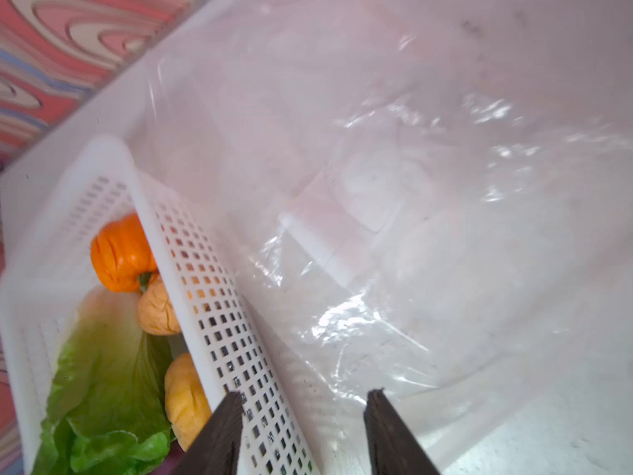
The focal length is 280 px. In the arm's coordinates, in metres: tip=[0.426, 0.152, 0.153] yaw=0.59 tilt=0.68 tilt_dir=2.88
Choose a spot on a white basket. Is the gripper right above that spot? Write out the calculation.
White basket: pixel (102, 188)
Going straight down, the gripper lands at: (384, 319)
Gap right in the image ≈ -0.219 m
Gap up in the image ≈ 0.102 m
Image right, in the arm's axes = (cos(yaw), sin(yaw)) = (cos(0.59), sin(0.59)) = (0.831, 0.556)
Image up, in the arm's axes = (-sin(yaw), cos(yaw)) = (-0.556, 0.831)
Move = gap right * image right + gap up * image up = -0.219 * (0.831, 0.556) + 0.102 * (-0.556, 0.831) = (-0.239, -0.037) m
Target = tip + move = (0.426, 0.152) + (-0.239, -0.037) = (0.187, 0.115) m
Distance to move = sqrt((-0.239)^2 + (-0.037)^2) = 0.242 m
Lined up (within 0.02 m)? 0.242 >= 0.02, so no
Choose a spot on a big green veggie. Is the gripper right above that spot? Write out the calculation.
Big green veggie: pixel (105, 435)
Going straight down, the gripper lands at: (384, 319)
Gap right in the image ≈ -0.177 m
Gap up in the image ≈ -0.074 m
Image right, in the arm's axes = (cos(yaw), sin(yaw)) = (cos(0.59), sin(0.59)) = (0.831, 0.556)
Image up, in the arm's axes = (-sin(yaw), cos(yaw)) = (-0.556, 0.831)
Move = gap right * image right + gap up * image up = -0.177 * (0.831, 0.556) + (-0.074) * (-0.556, 0.831) = (-0.106, -0.160) m
Target = tip + move = (0.426, 0.152) + (-0.106, -0.160) = (0.320, -0.008) m
Distance to move = sqrt((-0.106)^2 + (-0.160)^2) = 0.192 m
Lined up (within 0.02 m)? 0.192 >= 0.02, so no
